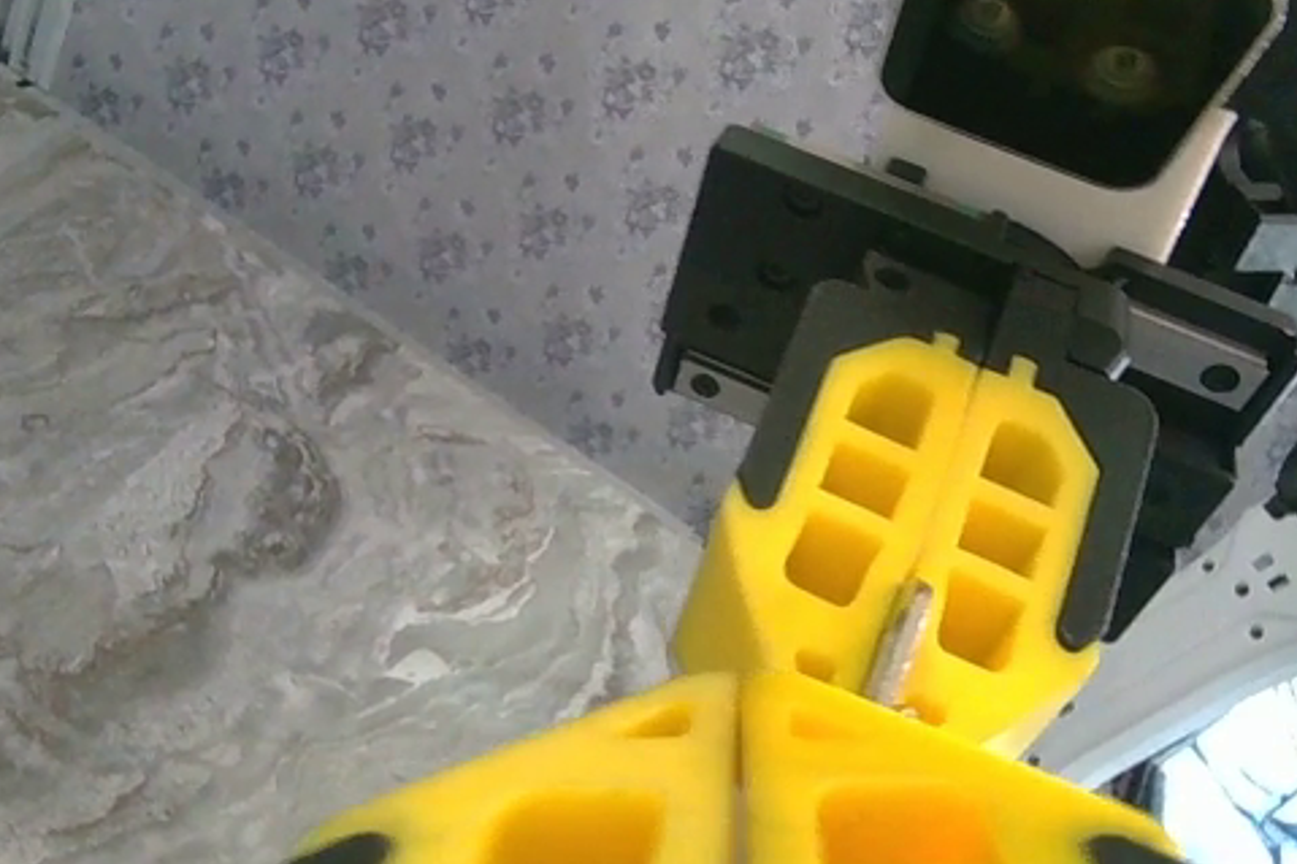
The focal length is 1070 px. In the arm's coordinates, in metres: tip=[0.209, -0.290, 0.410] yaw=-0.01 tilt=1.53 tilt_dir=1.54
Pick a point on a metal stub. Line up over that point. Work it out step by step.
Metal stub: at (905, 635)
Where the gripper would land: below the picture
Offset right in the picture ≈ 0.024 m
Offset up in the picture ≈ 0.027 m
Picture right, in the arm's axes = (cos(yaw), sin(yaw)) = (cos(-0.01), sin(-0.01)) = (1.000, -0.010)
Picture up, in the arm's axes = (-sin(yaw), cos(yaw)) = (0.010, 1.000)
Move = offset right × picture right + offset up × picture up = 0.024 × (1.000, -0.010) + 0.027 × (0.010, 1.000) = (0.024, 0.027) m
Goal = tip + move = (0.209, -0.290) + (0.024, 0.027) = (0.233, -0.263) m
Distance to move = √(0.024² + 0.027²) = 0.036 m
Lined up before the move (within 0.02 m)? 0.036 ≥ 0.02, so no
